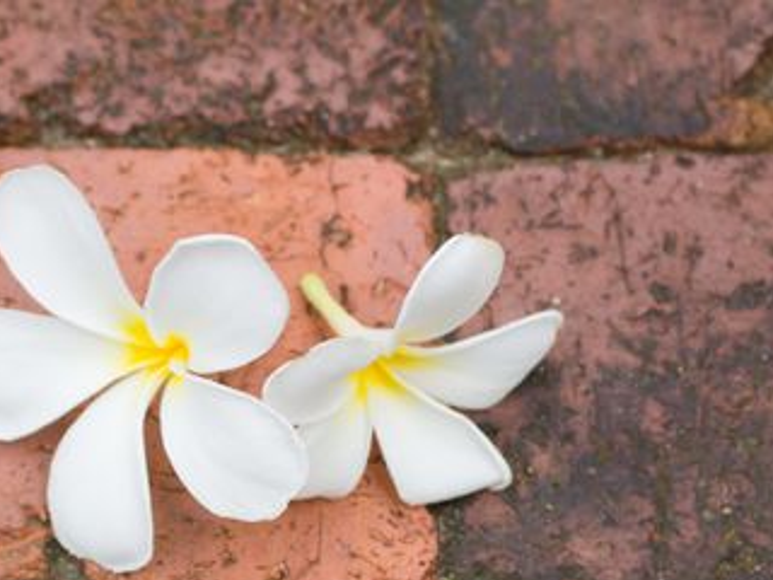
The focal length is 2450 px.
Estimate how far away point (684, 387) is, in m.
0.497
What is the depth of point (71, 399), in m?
0.477
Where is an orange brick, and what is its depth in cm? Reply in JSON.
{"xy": [141, 228], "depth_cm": 51.3}
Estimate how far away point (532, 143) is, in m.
0.523
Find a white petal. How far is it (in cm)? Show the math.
Position in the image: (105, 479)
Opposite edges: (100, 564), (114, 385)
Span in pixels = √((114 - 100)² + (564 - 385)²) = 180 px
True span ≈ 3.4 cm
Distance from the camera = focal length · true span / span in pixels = 2450 · 3.4 / 180 = 46.3 cm
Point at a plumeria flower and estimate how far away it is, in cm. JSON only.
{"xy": [126, 368], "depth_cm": 47.7}
